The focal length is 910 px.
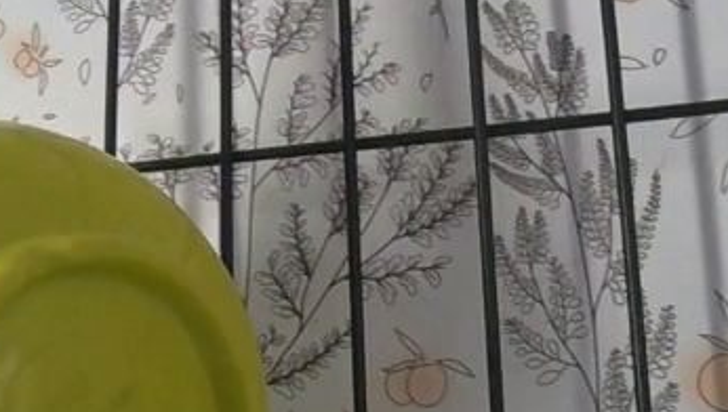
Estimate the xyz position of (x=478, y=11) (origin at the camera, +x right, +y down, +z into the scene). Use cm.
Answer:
(2.6, -4.4, 21.0)

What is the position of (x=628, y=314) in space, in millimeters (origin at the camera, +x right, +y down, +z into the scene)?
(55, 23, 189)

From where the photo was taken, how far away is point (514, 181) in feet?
0.658

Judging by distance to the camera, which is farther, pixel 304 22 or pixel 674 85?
pixel 304 22

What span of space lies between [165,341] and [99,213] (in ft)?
0.064

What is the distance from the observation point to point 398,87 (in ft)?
0.693

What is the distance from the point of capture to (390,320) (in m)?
0.200

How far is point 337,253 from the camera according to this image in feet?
0.674

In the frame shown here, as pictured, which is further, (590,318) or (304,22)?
(304,22)

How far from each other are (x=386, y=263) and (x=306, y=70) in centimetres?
5.1

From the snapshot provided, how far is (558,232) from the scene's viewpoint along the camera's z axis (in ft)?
0.643

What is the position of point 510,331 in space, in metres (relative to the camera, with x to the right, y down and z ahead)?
(0.031, 0.027, 0.194)

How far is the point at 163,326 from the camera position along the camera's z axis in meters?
0.120

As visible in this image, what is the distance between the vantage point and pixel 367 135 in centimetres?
21.0

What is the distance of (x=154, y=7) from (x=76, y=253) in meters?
0.133

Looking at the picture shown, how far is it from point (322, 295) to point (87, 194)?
89 mm

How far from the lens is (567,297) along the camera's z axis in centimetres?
19.3

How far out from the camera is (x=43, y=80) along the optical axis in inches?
9.12

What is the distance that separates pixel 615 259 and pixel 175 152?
4.14 inches

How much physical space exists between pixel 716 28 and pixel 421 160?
2.71 inches
